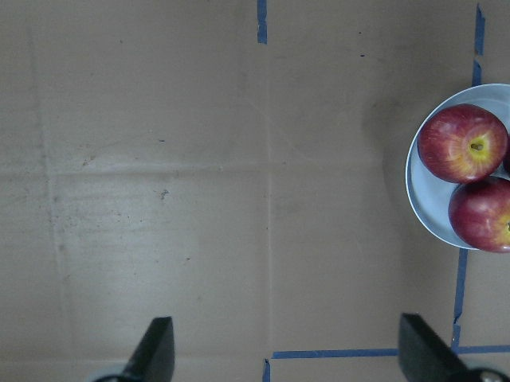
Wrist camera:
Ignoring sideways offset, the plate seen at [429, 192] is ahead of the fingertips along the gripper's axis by 25.8 cm.
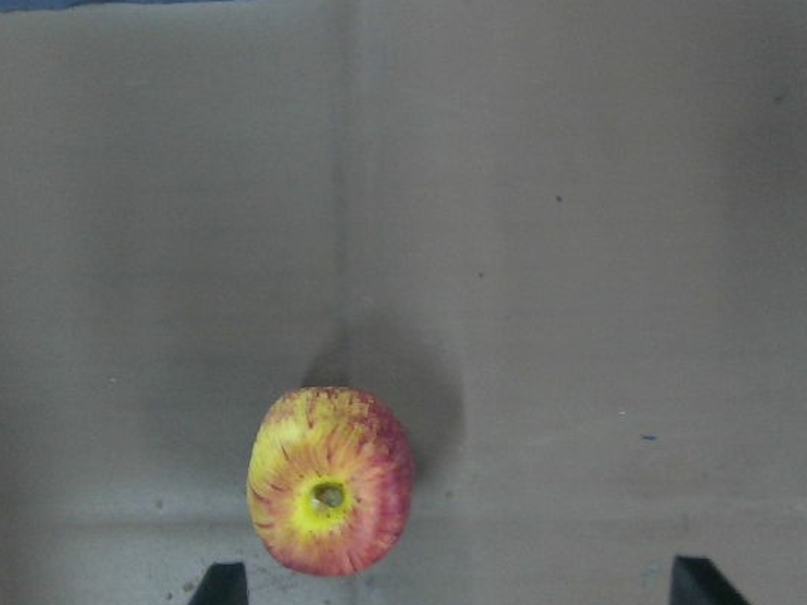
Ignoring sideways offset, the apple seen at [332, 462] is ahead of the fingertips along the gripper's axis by 9.3 cm.
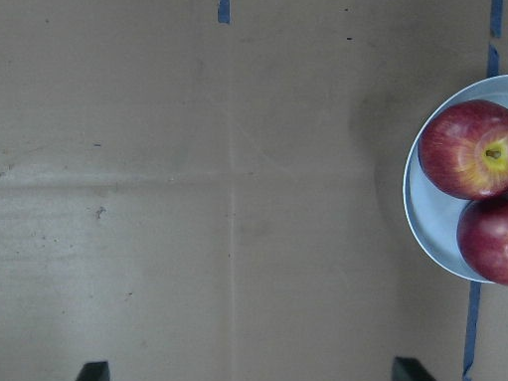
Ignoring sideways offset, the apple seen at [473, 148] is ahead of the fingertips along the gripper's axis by 19.0 cm.
